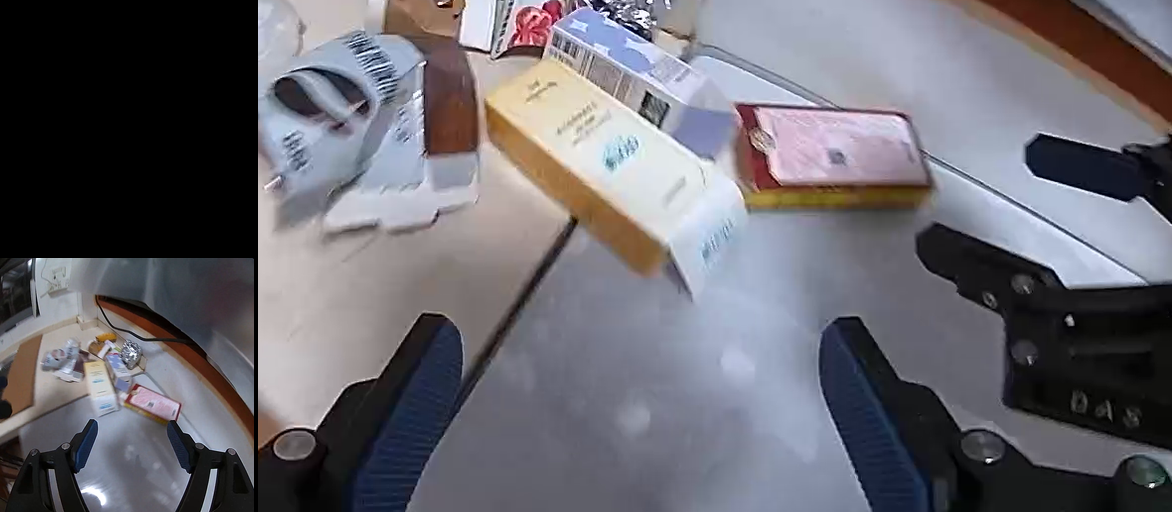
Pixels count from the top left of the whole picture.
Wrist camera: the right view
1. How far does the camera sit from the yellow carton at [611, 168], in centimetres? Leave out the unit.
31.4
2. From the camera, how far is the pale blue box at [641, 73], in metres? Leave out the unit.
0.343
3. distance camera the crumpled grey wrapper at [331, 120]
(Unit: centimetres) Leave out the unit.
26.2
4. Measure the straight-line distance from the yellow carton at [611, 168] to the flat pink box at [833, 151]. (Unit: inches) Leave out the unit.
5.7
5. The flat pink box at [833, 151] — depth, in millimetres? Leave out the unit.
369
